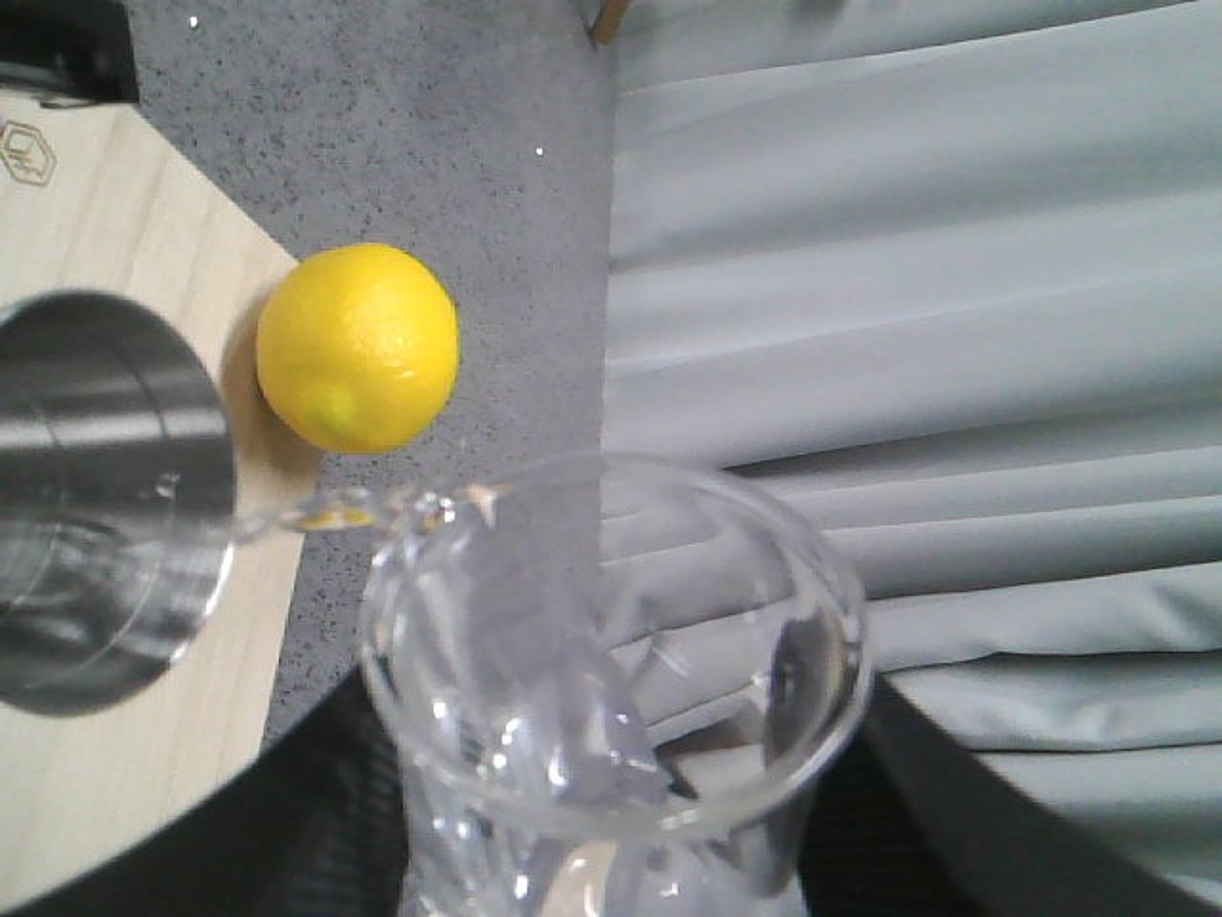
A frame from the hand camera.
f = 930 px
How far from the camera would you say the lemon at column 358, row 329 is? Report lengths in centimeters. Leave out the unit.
29.0
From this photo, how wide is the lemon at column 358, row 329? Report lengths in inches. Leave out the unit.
2.5
